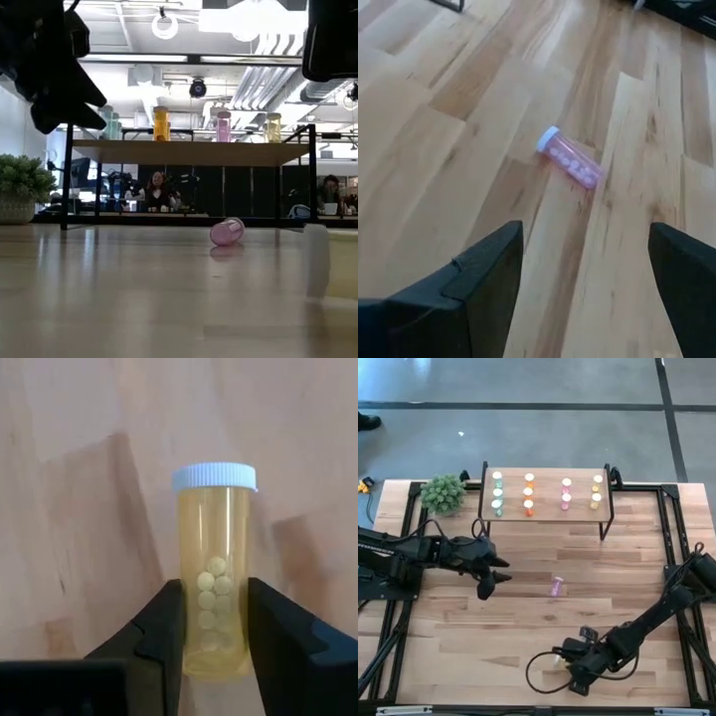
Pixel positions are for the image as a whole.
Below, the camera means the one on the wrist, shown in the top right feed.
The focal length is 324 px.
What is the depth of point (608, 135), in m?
0.342
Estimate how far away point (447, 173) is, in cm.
26.2
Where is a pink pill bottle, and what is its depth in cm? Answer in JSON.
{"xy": [570, 160], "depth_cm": 29.5}
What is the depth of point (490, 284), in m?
0.069
